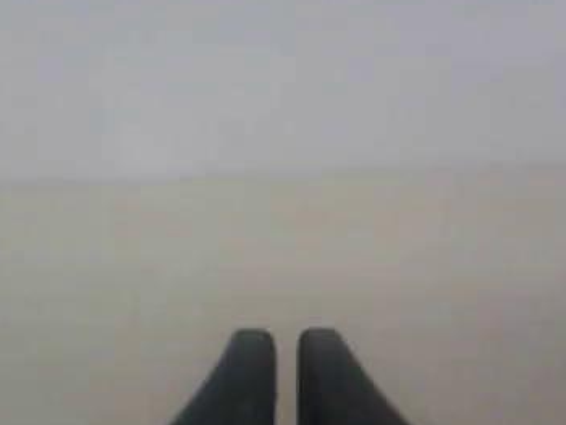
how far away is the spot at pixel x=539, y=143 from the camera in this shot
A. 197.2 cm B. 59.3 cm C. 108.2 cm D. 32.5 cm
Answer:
B.
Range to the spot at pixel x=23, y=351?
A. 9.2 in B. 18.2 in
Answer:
B.
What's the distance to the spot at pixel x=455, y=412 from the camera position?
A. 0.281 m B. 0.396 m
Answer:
B.
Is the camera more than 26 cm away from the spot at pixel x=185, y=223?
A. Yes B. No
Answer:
A.
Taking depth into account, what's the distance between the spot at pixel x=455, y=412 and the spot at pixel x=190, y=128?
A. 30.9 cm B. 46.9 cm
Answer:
A.
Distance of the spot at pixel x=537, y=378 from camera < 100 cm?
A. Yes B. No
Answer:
A.
